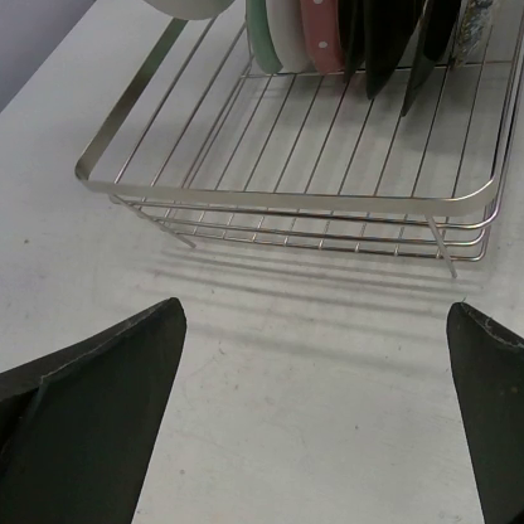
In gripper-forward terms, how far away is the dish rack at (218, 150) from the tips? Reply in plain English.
About 323 millimetres.

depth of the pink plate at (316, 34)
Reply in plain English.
393 millimetres.

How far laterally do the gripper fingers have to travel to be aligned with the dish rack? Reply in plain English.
For the dish rack: 116 millimetres left.

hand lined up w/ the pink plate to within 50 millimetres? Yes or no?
No

